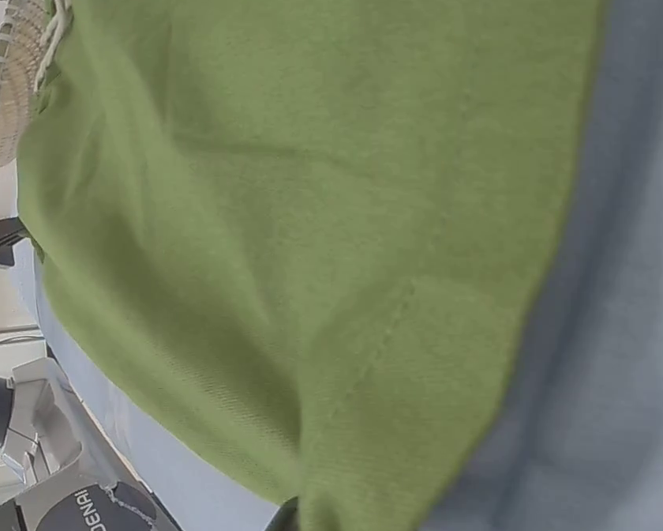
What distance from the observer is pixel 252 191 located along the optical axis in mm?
104

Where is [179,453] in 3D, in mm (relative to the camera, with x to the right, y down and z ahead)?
(-62, 76, 151)

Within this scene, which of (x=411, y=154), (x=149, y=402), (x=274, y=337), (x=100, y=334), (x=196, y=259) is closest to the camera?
(x=411, y=154)

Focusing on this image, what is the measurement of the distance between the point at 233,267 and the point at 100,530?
7.83 inches

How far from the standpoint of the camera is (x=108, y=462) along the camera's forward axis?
255 millimetres

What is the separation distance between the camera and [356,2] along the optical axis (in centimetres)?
8.2

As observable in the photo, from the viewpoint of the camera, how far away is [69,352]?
0.29m

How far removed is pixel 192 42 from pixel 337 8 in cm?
6.3

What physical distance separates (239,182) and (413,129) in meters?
0.05

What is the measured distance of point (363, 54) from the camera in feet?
0.27

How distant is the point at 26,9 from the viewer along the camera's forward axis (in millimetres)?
405

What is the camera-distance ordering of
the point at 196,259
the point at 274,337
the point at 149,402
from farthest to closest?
the point at 149,402
the point at 196,259
the point at 274,337

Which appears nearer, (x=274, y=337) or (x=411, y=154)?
(x=411, y=154)

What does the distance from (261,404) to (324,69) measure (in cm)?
8.3

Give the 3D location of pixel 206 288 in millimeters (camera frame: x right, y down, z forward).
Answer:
(-39, 7, 123)

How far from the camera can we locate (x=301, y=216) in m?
0.09

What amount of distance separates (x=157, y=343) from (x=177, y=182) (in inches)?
2.13

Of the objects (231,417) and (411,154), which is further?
(231,417)

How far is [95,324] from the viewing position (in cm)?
18.3

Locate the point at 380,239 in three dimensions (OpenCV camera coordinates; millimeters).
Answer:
(9, -5, 79)

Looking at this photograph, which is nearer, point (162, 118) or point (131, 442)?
point (162, 118)

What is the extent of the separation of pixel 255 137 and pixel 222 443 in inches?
3.52

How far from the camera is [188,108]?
0.403ft
